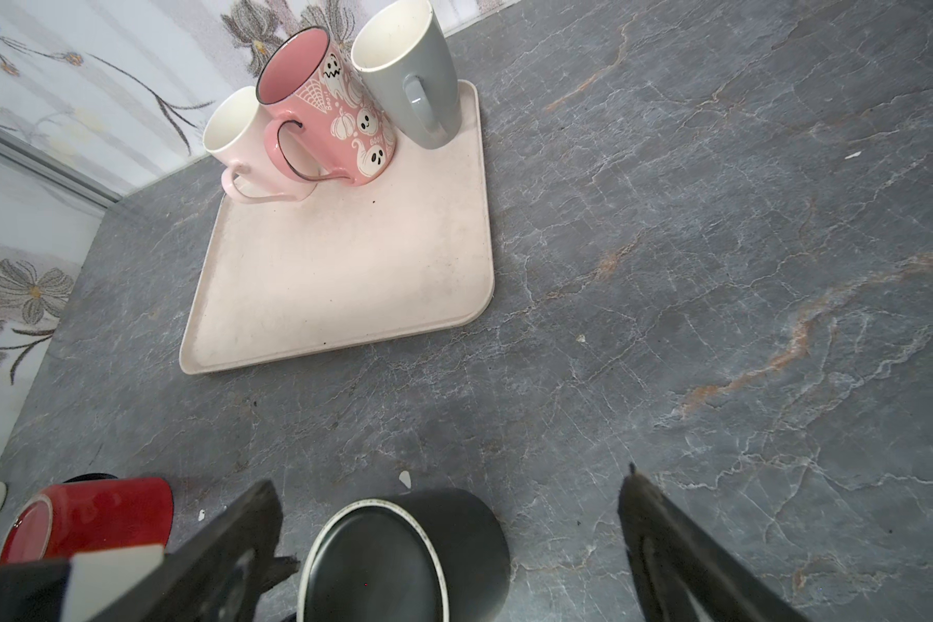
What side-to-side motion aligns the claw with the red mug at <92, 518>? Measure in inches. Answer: left: 11.7 inches
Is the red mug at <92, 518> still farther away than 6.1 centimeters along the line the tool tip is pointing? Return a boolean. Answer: true
